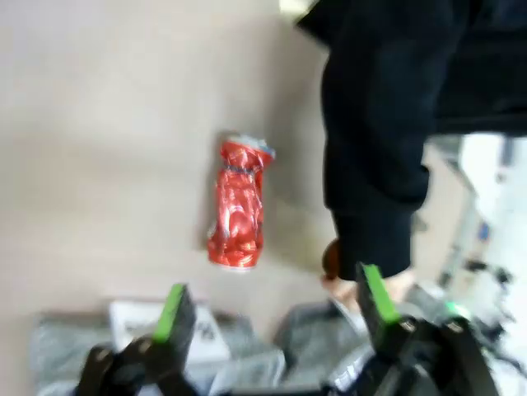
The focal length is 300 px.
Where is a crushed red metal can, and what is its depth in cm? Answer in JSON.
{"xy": [235, 245], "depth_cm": 28.3}
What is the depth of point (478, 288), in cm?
242.9
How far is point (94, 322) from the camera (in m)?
0.241
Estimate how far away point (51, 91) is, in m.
0.181
